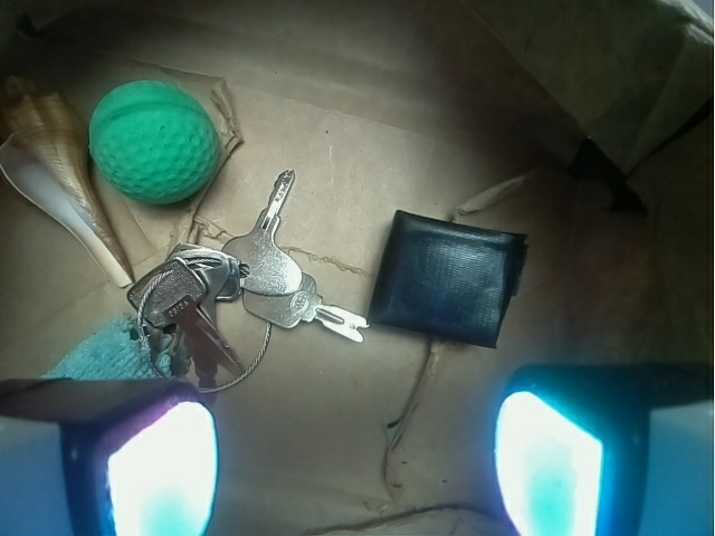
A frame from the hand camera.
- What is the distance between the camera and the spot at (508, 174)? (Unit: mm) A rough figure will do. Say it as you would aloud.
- one hundred sixty-two millimetres
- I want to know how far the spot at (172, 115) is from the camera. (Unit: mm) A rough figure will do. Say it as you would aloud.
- one hundred fourteen millimetres
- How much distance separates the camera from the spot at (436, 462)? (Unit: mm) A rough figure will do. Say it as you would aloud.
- one hundred fifty-three millimetres
